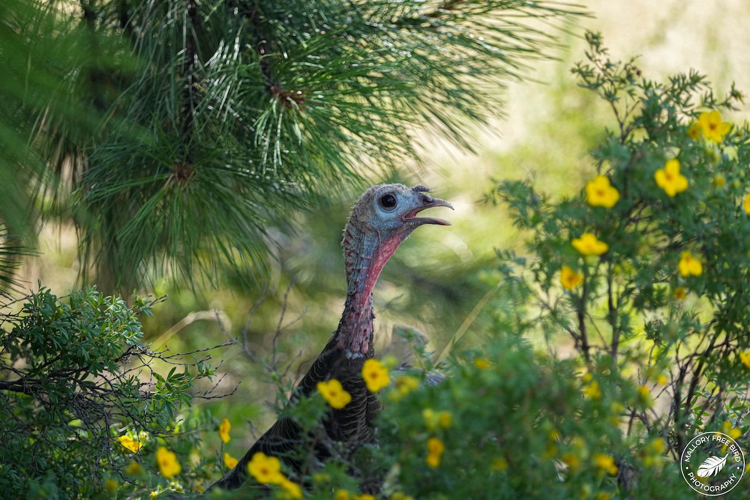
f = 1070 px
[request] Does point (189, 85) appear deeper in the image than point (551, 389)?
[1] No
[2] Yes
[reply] 2
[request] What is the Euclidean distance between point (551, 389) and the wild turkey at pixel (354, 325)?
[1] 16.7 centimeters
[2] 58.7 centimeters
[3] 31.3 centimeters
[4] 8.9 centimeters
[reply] 3
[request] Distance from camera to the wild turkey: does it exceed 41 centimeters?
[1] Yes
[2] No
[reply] 1
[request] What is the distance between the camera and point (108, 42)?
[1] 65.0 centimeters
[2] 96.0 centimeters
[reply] 2
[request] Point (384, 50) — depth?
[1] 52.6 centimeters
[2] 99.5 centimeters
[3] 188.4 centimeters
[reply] 2
